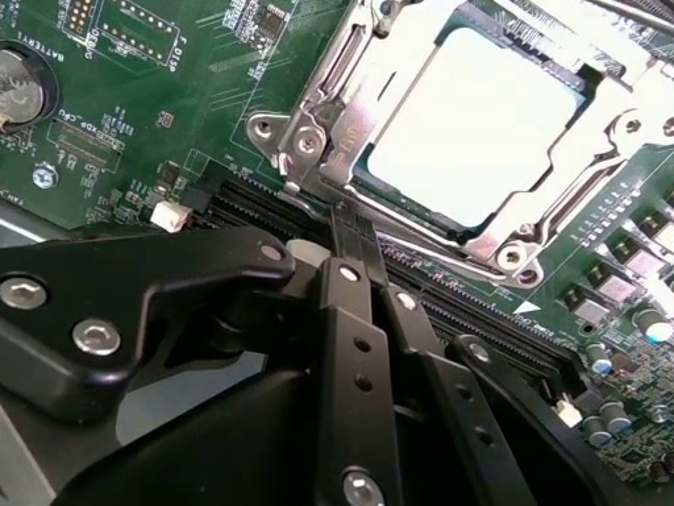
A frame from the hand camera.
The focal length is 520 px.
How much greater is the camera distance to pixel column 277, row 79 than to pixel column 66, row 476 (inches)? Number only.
3.1
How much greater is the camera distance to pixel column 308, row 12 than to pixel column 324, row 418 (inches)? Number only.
2.3
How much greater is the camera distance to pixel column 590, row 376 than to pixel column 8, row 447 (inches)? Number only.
4.9
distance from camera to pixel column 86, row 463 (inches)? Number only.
2.5
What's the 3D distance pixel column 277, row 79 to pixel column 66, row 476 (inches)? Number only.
4.3
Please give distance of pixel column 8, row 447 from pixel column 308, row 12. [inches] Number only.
4.5
